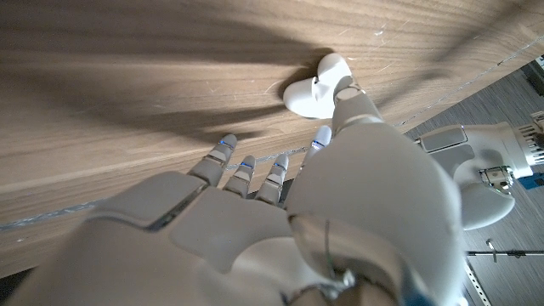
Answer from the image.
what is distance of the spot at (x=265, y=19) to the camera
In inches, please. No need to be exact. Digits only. 4
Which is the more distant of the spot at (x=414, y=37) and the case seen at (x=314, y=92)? spot at (x=414, y=37)
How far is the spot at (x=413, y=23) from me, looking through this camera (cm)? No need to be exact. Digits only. 15
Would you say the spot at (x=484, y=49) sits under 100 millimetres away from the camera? No.
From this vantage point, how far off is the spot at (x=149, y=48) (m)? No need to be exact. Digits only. 0.09
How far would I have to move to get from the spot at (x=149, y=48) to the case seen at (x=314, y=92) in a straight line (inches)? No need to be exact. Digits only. 4
